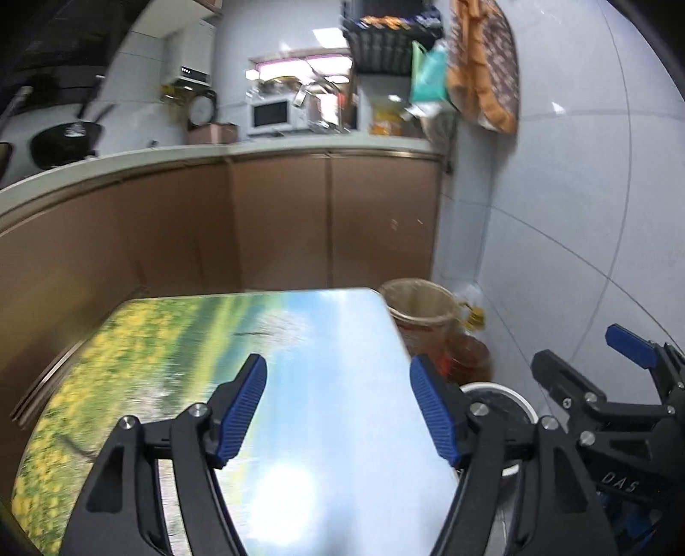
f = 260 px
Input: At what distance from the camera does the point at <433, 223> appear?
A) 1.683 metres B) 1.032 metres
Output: B
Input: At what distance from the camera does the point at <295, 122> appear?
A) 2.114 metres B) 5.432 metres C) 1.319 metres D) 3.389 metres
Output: C
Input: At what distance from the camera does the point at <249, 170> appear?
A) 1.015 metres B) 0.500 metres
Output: A
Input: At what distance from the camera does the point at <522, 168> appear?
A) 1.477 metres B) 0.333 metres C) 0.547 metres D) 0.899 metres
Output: C
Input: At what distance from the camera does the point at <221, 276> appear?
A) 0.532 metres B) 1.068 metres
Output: B
